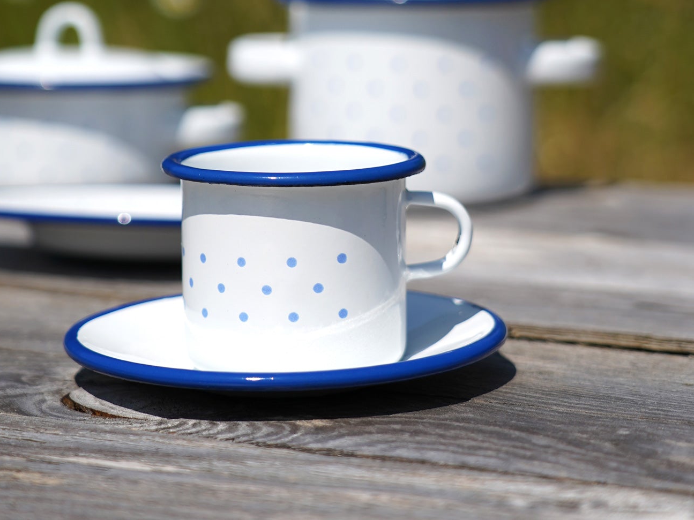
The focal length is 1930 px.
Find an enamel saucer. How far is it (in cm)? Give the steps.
Position in the image: (170, 362)
Opposite edges: (67, 352), (501, 343)
Size in the image = sqrt((501 - 67)^2 + (352 - 343)^2) = 434 px
True size ≈ 10.3 cm
Depth = focal length * true size / size in the image = 1930 * 10.3 / 434 = 45.8 cm
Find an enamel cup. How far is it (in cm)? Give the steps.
Position in the image: (301, 251)
Opposite edges: (183, 273), (470, 223)
Size in the image = sqrt((470 - 183)^2 + (273 - 223)^2) = 291 px
True size ≈ 6.6 cm
Depth = focal length * true size / size in the image = 1930 * 6.6 / 291 = 43.8 cm
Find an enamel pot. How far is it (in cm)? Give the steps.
Position in the image: (420, 60)
Opposite edges: (234, 40), (588, 79)
Size in the image = sqrt((588 - 234)^2 + (79 - 40)^2) = 356 px
True size ≈ 12.5 cm
Depth = focal length * true size / size in the image = 1930 * 12.5 / 356 = 67.8 cm
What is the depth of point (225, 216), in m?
0.439
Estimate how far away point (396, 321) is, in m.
0.448
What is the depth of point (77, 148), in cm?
66.4
